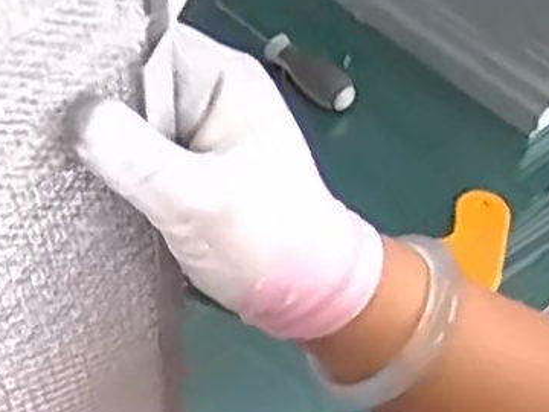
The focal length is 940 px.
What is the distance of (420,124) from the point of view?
86.4 centimetres

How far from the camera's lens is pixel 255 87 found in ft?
1.066

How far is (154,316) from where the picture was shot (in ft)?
1.249

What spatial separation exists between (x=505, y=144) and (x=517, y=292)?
21.6 cm

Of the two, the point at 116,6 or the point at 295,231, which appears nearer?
the point at 116,6

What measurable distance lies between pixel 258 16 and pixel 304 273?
0.617 meters

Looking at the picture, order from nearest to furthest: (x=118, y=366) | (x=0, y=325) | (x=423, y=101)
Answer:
(x=0, y=325) → (x=118, y=366) → (x=423, y=101)

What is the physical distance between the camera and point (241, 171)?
12.51 inches

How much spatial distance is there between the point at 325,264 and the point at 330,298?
0.039 feet

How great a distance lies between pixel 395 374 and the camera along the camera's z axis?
0.356m

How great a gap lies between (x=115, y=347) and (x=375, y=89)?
55.2cm

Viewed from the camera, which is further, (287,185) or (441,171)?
(441,171)

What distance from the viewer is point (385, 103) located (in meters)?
0.878

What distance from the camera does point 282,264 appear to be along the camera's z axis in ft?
1.061

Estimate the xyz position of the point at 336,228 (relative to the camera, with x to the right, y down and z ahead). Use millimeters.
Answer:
(22, 8, 346)

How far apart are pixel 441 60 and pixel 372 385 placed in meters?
0.478

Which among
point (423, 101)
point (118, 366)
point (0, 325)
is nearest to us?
point (0, 325)

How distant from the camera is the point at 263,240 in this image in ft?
1.049

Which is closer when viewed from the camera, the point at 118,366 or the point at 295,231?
the point at 295,231

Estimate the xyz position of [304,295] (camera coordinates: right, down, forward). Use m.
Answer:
(0.010, 0.031, 0.329)

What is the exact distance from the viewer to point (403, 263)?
1.208 feet

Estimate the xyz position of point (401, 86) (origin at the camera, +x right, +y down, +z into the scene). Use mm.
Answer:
(111, -105, 849)

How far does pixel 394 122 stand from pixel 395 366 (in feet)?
1.809
